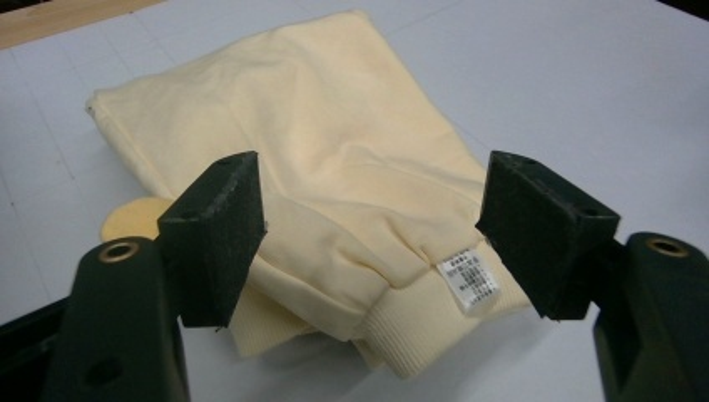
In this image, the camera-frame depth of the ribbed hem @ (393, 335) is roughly 0.125 m.
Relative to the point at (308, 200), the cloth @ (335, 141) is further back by 0.031 m.
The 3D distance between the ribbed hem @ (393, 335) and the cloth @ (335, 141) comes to 0.101 m.
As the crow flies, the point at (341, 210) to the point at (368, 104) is 0.081 m.
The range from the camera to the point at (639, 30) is 0.317 m.
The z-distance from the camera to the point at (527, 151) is 0.231 m.
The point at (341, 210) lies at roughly 0.148 m from the camera.
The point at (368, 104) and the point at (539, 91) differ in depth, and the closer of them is the point at (368, 104).
